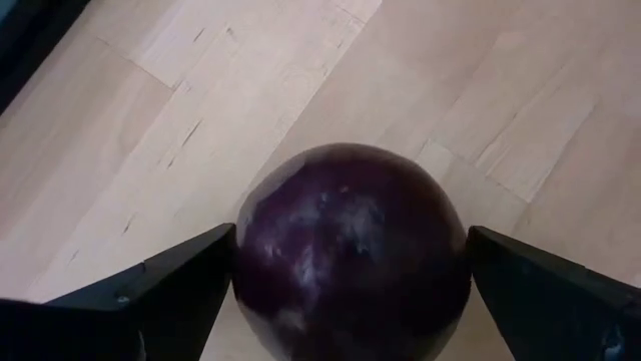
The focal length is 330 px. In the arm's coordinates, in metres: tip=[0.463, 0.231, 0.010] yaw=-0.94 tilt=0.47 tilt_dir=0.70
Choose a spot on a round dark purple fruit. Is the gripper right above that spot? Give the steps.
Round dark purple fruit: pixel (350, 250)
Where the gripper would land: (353, 240)
Error right in the picture ~ -0.003 m
Error up in the picture ~ 0.000 m
Picture right, in the arm's axes = (cos(yaw), sin(yaw)) = (cos(-0.94), sin(-0.94)) = (0.590, -0.808)
Picture up, in the arm's axes = (-sin(yaw), cos(yaw)) = (0.808, 0.590)
Move = error right * picture right + error up * picture up = -0.003 * (0.590, -0.808) + 0.000 * (0.808, 0.590) = (-0.002, 0.002) m
Target = tip + move = (0.463, 0.231) + (-0.002, 0.002) = (0.461, 0.233) m
Distance to move = sqrt((-0.002)**2 + 0.002**2) = 0.003 m
Lined up (within 0.02 m)? 0.003 < 0.02, so yes
